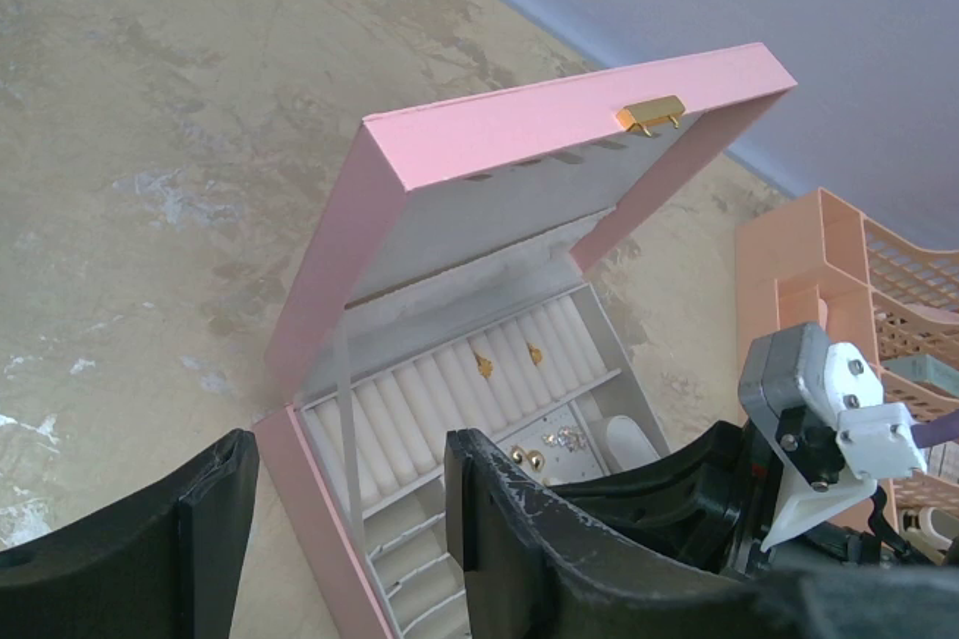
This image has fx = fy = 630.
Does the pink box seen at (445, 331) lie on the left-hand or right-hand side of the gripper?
right

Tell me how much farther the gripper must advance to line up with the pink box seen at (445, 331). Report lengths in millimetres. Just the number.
169

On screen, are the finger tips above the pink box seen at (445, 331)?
no

